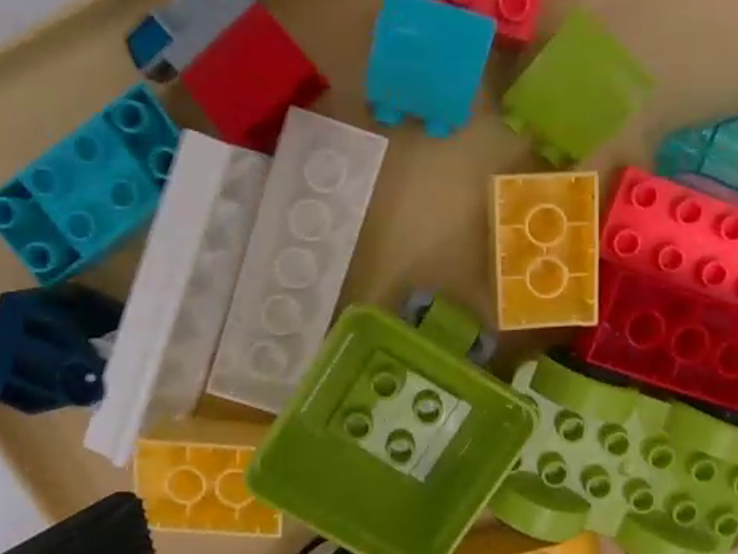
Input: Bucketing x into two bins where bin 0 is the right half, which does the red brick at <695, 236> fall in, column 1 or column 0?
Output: column 0
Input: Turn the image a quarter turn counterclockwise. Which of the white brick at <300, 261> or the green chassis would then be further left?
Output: the white brick
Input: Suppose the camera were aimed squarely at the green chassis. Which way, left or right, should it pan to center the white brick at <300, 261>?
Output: left
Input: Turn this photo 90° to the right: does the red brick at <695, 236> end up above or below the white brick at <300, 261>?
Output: below
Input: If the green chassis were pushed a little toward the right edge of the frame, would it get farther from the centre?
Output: yes
